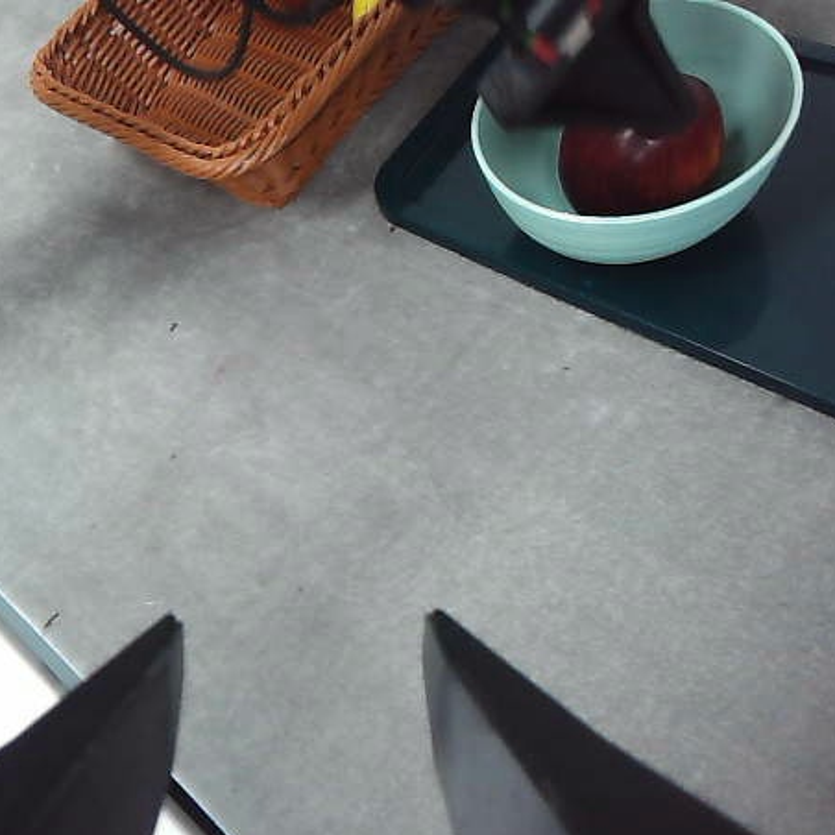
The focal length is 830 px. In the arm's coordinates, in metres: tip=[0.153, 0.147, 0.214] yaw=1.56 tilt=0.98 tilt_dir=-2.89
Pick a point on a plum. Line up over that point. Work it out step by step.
Plum: at (636, 167)
Where the gripper would land: (509, 822)
Error right in the image ≈ 0.086 m
Error up in the image ≈ 0.221 m
Image right, in the arm's axes = (cos(yaw), sin(yaw)) = (cos(1.56), sin(1.56)) = (0.011, 1.000)
Image up, in the arm's axes = (-sin(yaw), cos(yaw)) = (-1.000, 0.011)
Move = error right * image right + error up * image up = 0.086 * (0.011, 1.000) + 0.221 * (-1.000, 0.011) = (-0.220, 0.088) m
New position = tip + move = (0.153, 0.147) + (-0.220, 0.088) = (-0.067, 0.235) m
Distance to move = sqrt((-0.220)^2 + 0.088^2) = 0.237 m
Already lined up (within 0.02 m)? 0.237 >= 0.02, so no
